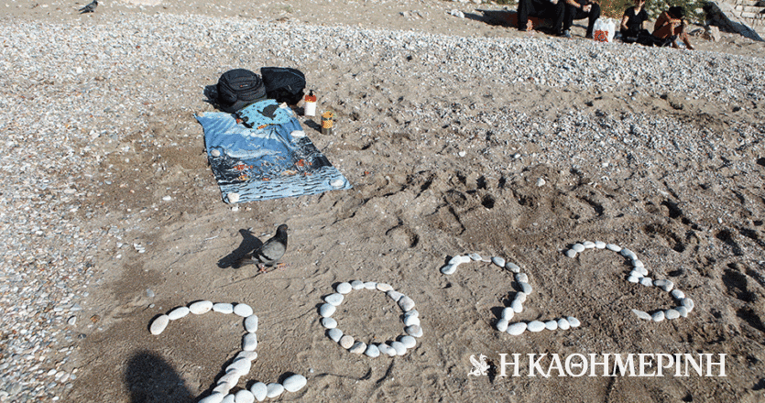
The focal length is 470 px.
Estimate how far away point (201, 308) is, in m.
3.751
